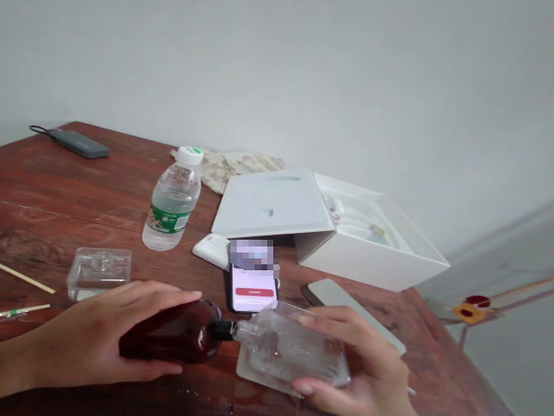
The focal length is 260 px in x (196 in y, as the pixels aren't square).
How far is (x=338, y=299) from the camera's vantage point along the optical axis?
46.1 centimetres

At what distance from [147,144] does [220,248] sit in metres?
0.566

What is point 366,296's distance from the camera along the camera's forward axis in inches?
21.00

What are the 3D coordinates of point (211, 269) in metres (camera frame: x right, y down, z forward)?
(-0.107, 0.133, 0.414)

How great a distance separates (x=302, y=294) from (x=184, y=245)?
23.2 cm

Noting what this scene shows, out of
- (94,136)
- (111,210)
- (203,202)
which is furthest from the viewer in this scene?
(94,136)

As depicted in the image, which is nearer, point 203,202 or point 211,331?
point 211,331

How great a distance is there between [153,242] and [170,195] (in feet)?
0.420

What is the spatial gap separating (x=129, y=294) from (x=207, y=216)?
0.340m

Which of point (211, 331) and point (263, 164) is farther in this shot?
point (263, 164)

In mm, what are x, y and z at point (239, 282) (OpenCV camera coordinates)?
(-56, 149, 386)

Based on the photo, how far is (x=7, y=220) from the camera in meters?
0.319

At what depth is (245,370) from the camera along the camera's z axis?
0.686 ft

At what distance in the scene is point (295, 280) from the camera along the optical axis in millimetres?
483

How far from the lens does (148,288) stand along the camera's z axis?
22.3cm

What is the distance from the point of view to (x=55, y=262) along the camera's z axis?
296mm

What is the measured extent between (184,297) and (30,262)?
25.0cm

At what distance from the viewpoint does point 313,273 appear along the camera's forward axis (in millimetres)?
519

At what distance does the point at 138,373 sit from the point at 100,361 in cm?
3.6

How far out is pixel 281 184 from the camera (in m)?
0.641

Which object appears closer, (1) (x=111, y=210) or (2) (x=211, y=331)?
(2) (x=211, y=331)

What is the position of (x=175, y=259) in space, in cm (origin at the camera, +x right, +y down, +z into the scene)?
(-16.6, 11.3, 40.4)

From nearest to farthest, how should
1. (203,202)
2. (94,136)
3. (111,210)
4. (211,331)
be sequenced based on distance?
(211,331) → (111,210) → (203,202) → (94,136)
